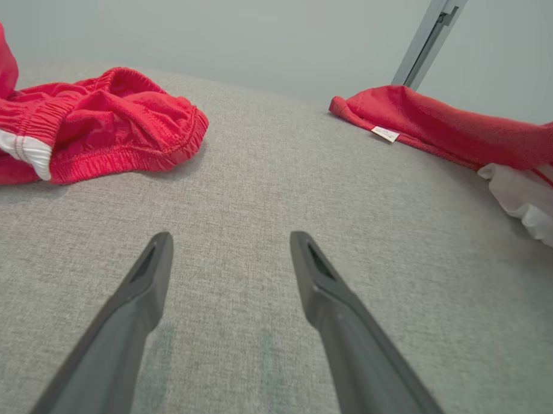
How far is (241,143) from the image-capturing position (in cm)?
25.4

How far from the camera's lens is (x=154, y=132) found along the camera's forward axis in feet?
0.57

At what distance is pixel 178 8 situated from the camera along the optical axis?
51.2 centimetres

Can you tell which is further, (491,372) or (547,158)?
(547,158)

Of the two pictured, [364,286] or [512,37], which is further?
[512,37]

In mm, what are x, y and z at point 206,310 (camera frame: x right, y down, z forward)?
(-34, 51, 142)

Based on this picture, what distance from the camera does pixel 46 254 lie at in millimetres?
138

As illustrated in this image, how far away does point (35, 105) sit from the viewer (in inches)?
5.78

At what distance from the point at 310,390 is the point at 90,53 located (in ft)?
2.27

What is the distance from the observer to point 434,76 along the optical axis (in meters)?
0.65

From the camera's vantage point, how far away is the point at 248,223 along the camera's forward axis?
0.19m

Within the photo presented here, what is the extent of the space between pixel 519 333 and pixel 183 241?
0.649 ft

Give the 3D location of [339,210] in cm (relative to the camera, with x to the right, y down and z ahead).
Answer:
(4.4, 0.3, 21.8)

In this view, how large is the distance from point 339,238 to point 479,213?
5.44 inches

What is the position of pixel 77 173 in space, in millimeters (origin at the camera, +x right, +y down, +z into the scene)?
(-127, -21, 174)

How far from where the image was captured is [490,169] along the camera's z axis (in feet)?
1.00

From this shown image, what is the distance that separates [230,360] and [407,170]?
0.23 m

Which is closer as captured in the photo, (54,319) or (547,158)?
(54,319)

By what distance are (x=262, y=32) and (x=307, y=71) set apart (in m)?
0.12

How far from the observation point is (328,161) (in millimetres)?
262

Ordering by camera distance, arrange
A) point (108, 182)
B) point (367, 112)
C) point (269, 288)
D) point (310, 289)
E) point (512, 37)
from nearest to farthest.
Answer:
point (310, 289), point (269, 288), point (108, 182), point (367, 112), point (512, 37)

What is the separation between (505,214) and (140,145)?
0.29 meters

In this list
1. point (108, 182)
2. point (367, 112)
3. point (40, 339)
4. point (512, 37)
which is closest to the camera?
point (40, 339)
